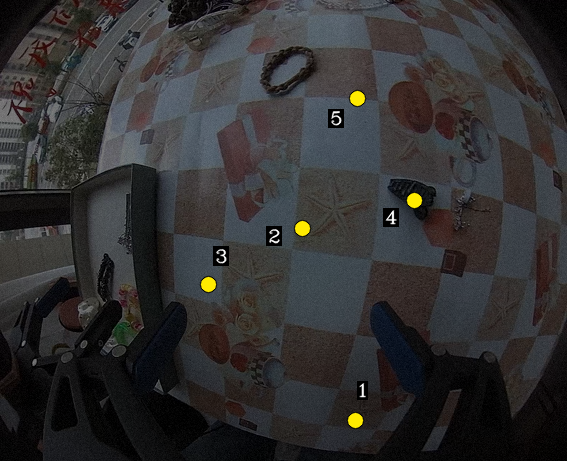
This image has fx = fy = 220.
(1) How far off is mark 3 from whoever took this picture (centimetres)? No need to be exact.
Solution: 21
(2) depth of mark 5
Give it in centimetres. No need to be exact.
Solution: 15
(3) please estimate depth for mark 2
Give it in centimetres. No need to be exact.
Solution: 18
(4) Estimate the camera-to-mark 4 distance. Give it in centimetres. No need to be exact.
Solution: 13
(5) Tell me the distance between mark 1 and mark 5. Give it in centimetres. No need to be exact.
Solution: 33
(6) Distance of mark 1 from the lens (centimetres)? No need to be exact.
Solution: 17
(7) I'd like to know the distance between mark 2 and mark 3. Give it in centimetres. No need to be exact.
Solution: 11
